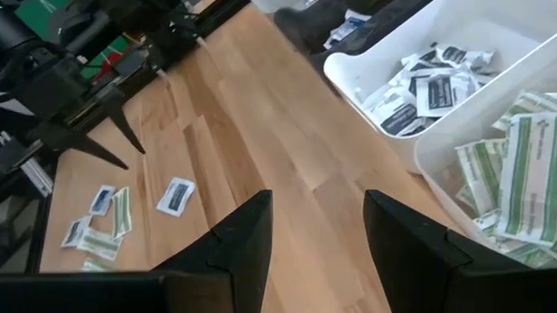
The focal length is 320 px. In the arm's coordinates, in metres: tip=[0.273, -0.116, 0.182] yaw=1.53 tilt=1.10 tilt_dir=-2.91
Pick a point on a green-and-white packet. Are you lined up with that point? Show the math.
Green-and-white packet: pixel (531, 185)
Where the gripper would land if lowered straight down: (423, 307)
Error right in the image ≈ 0.093 m
Error up in the image ≈ 0.057 m
Image right, in the arm's axes = (cos(yaw), sin(yaw)) = (cos(1.53), sin(1.53)) = (0.041, 0.999)
Image up, in the arm's axes = (-sin(yaw), cos(yaw)) = (-0.999, 0.041)
Move = error right × image right + error up × image up = 0.093 × (0.041, 0.999) + 0.057 × (-0.999, 0.041) = (-0.053, 0.095) m
Target = tip + move = (0.273, -0.116) + (-0.053, 0.095) = (0.220, -0.021) m
Distance to move = √((-0.053)² + 0.095²) = 0.109 m
Lined up (within 0.02 m)? 0.109 ≥ 0.02, so no
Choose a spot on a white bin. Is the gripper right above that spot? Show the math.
White bin: pixel (487, 15)
Where the gripper would land if lowered straight down: (423, 307)
Error right in the image ≈ 0.138 m
Error up in the image ≈ 0.268 m
Image right, in the arm's axes = (cos(yaw), sin(yaw)) = (cos(1.53), sin(1.53)) = (0.041, 0.999)
Image up, in the arm's axes = (-sin(yaw), cos(yaw)) = (-0.999, 0.041)
Move = error right × image right + error up × image up = 0.138 × (0.041, 0.999) + 0.268 × (-0.999, 0.041) = (-0.262, 0.149) m
Target = tip + move = (0.273, -0.116) + (-0.262, 0.149) = (0.011, 0.033) m
Distance to move = √((-0.262)² + 0.149²) = 0.301 m
Lined up (within 0.02 m)? 0.301 ≥ 0.02, so no
